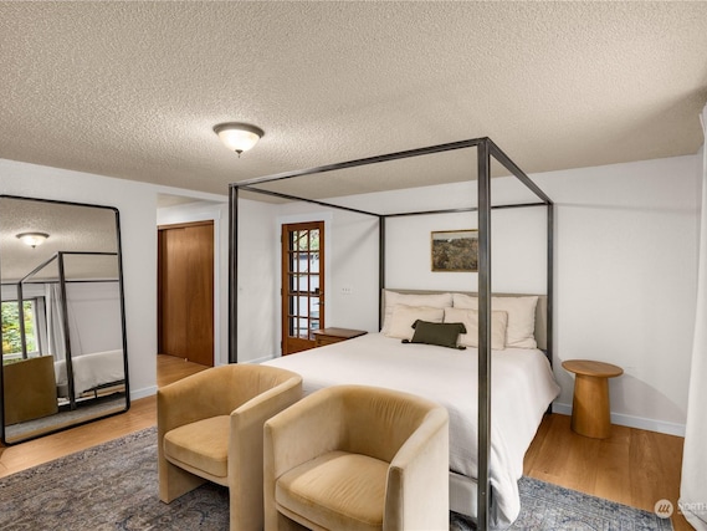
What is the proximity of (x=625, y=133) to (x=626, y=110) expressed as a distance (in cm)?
47

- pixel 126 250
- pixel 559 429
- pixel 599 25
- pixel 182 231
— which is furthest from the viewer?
pixel 182 231

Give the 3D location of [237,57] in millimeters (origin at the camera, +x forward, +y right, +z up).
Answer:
(1707, -507, 910)

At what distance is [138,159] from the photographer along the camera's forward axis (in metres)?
3.25

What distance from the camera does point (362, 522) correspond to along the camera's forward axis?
152 cm

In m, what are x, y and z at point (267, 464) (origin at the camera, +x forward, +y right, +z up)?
(1.80, -0.40, -0.92)

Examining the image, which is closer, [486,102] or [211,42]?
[211,42]

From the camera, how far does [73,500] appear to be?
7.53ft

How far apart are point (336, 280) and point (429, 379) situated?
110 inches

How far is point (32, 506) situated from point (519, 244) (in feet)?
13.8

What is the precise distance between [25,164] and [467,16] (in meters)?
3.74

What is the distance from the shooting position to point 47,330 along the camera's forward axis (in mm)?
3374

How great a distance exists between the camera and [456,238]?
424cm

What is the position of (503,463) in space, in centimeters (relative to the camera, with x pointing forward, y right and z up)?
(204, 78, -103)

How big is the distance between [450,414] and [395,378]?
519mm

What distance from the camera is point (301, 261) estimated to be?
218 inches

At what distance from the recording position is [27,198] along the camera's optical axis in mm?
3324

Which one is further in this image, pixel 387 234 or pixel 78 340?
pixel 387 234

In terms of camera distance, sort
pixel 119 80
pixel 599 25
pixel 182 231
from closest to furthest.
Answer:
1. pixel 599 25
2. pixel 119 80
3. pixel 182 231

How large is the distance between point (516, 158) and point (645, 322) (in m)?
1.78

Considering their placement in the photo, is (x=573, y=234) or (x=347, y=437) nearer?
(x=347, y=437)

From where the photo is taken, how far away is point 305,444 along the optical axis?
76.5 inches

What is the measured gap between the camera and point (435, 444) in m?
1.68
